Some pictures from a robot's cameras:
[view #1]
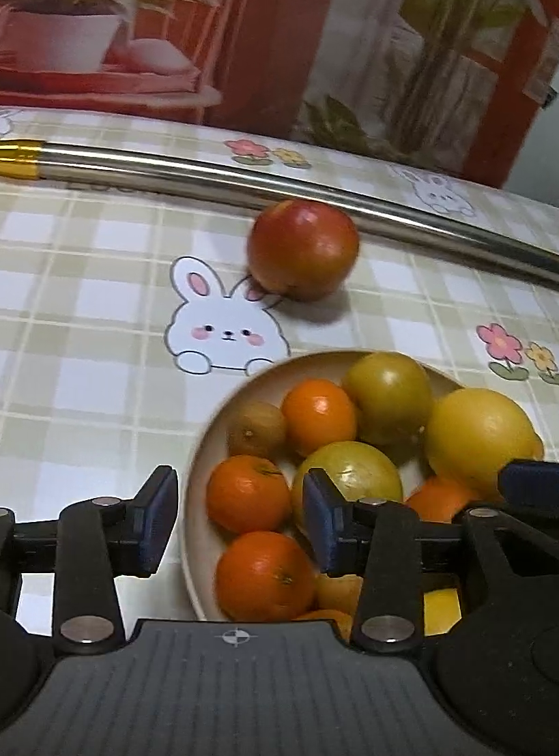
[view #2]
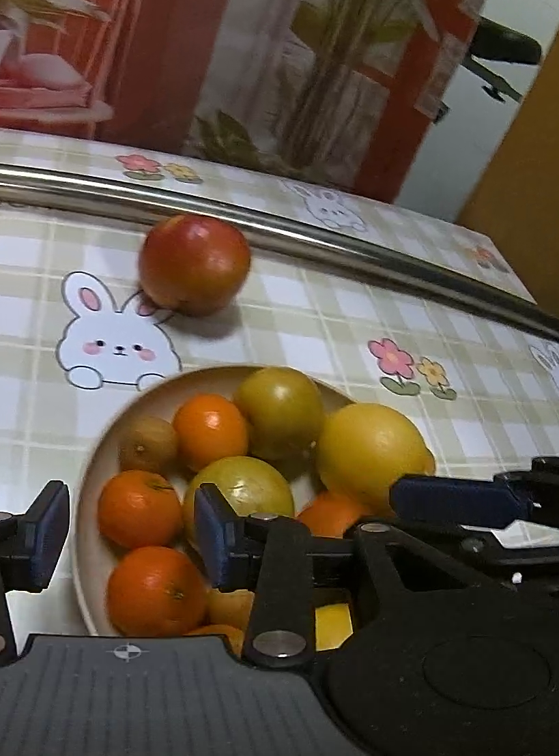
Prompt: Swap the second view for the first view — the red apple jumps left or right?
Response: Right

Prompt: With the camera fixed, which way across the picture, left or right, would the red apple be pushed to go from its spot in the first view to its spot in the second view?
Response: Left

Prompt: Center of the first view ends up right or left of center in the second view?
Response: Left

